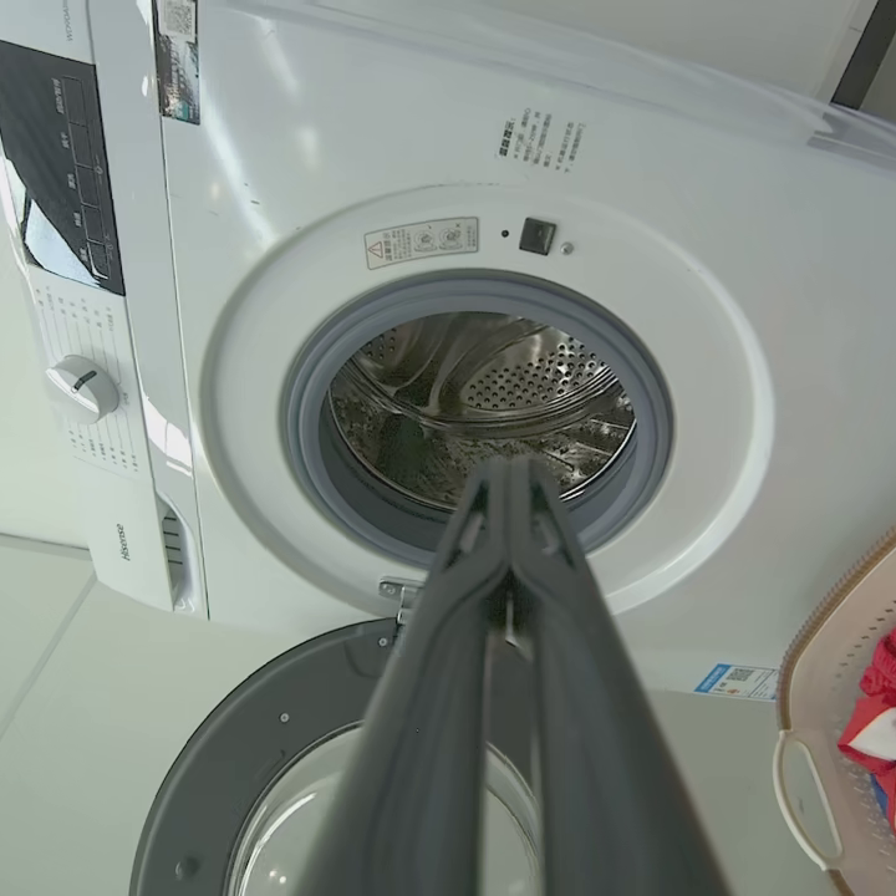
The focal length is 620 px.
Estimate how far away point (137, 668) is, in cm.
119.3
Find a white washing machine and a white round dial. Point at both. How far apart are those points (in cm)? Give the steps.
White washing machine: at (424, 238), depth: about 42.6 cm
White round dial: at (82, 390), depth: about 48.9 cm
Difference in the image plane: about 29.9 cm
Depth difference = 48.9 - 42.6 = 6.3 cm
Total distance = sqrt(difference in the image plane^2 + depth difference^2) = sqrt(29.9^2 + 6.3^2) = 30.6 cm
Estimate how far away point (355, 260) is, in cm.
43.7
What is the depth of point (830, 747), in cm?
56.5
